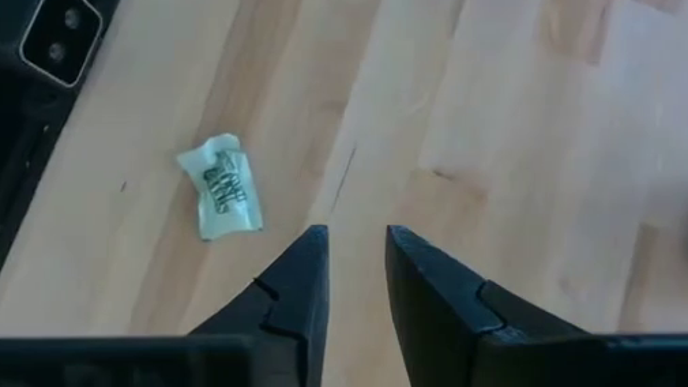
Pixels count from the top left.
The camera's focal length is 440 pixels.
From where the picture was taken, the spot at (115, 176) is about 23 cm away.
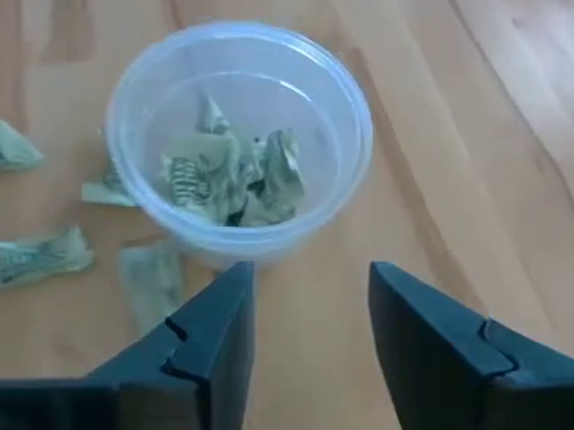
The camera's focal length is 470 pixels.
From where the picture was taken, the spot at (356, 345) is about 24 cm away.
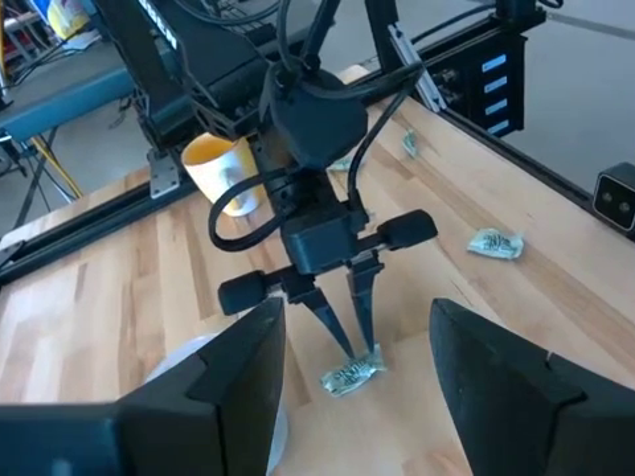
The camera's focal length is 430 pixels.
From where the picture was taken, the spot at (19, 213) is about 292 cm away.
